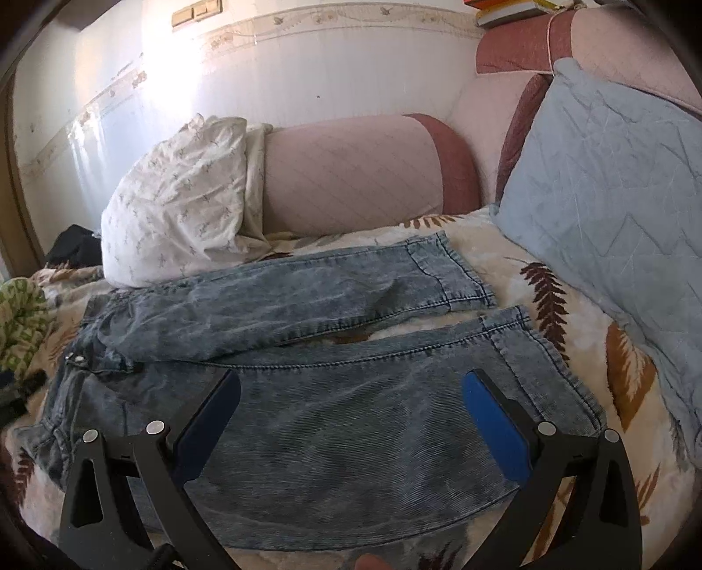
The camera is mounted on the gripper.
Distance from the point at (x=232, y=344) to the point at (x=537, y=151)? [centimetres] Roughly 53.6 centimetres.
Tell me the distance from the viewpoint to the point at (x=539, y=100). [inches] Looks like 13.4 inches.
